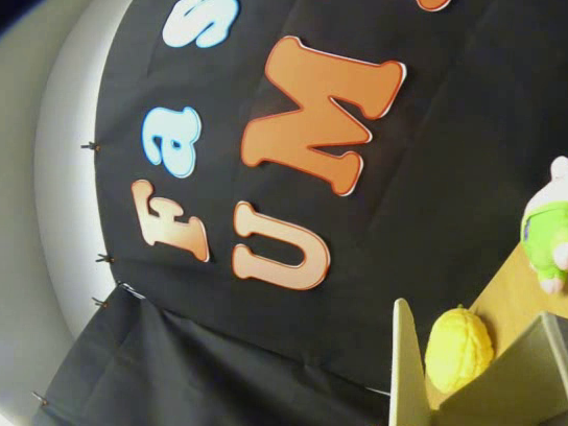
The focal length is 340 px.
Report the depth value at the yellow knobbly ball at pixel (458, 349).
49.6 cm or so.

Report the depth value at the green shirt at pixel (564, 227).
31.5 cm or so.

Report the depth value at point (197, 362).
108.0 cm or so.

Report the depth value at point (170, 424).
88.9 cm or so.

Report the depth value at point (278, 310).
105.2 cm or so.

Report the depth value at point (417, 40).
57.6 cm or so.

